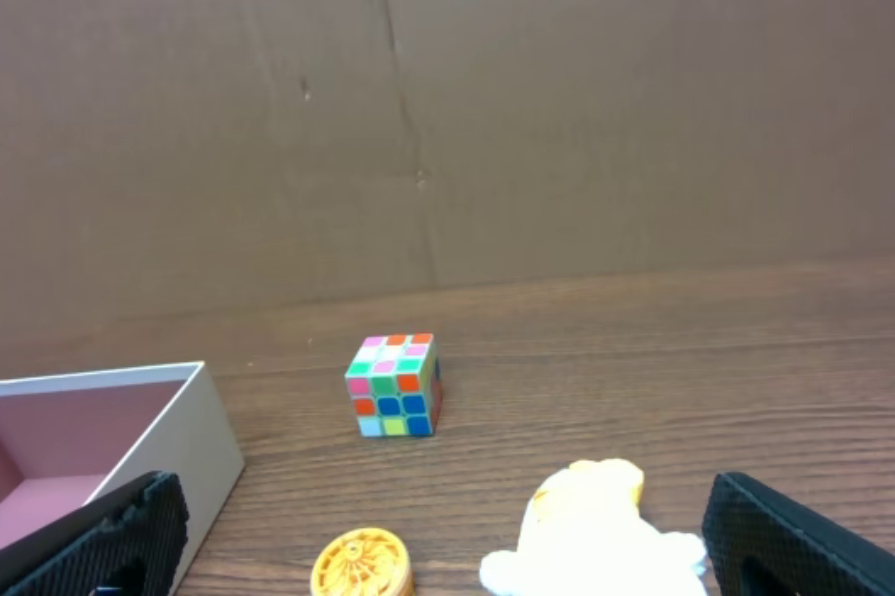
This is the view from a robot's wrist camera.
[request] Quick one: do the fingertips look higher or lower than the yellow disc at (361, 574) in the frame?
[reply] Higher
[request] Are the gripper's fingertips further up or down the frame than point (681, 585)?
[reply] Up
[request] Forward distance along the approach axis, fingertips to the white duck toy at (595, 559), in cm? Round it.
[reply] 8 cm
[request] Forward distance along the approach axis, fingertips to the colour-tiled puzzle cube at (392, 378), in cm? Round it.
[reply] 26 cm
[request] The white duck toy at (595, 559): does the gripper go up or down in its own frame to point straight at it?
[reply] Down
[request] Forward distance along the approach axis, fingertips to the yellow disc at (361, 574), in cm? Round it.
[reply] 12 cm
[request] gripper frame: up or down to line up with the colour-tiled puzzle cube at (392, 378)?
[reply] Down
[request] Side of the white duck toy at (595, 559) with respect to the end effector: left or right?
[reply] Right
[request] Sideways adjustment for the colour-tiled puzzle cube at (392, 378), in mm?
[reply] Left by 34 mm
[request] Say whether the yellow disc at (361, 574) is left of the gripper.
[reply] Yes
